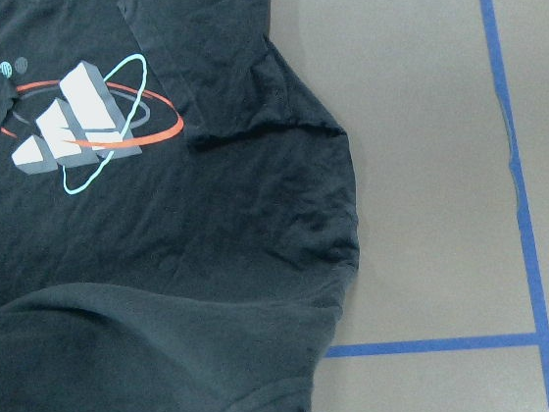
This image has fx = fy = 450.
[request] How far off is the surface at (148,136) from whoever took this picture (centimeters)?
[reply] 47
